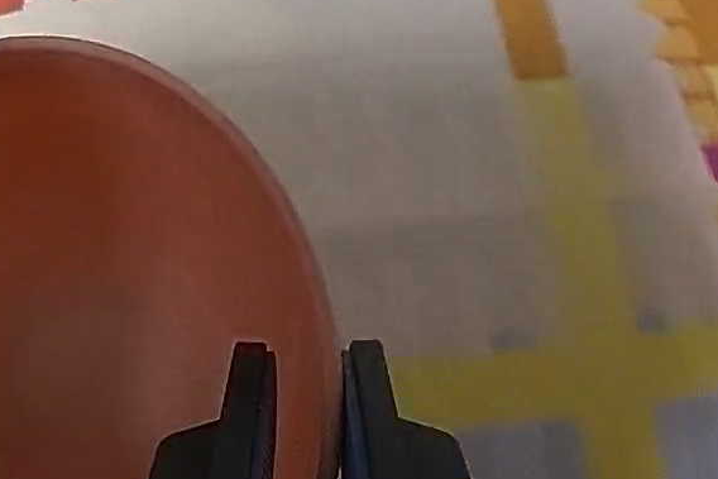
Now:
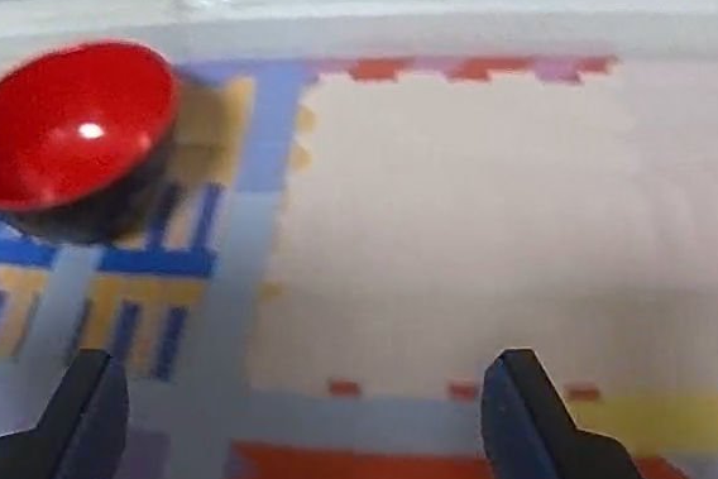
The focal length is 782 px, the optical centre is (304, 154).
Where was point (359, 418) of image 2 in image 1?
out of view
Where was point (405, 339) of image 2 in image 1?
hidden
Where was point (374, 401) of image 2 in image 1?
out of view
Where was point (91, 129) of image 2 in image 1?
out of view
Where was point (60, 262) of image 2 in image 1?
out of view
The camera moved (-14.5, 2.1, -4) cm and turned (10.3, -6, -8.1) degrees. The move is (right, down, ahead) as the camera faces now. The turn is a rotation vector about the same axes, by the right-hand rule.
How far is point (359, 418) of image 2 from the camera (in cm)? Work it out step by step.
In image 1: out of view, so can't triangulate
Depth ≈ 30.2 cm
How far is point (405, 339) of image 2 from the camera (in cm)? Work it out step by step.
In image 1: hidden, so can't triangulate
Depth ≈ 32.6 cm
